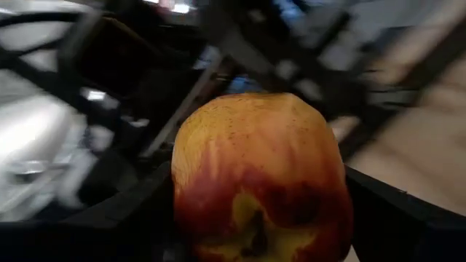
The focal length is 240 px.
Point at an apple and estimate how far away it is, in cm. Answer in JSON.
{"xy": [264, 207], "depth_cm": 7.1}
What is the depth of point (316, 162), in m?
0.074
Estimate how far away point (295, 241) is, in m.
0.073
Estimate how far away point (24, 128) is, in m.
3.155
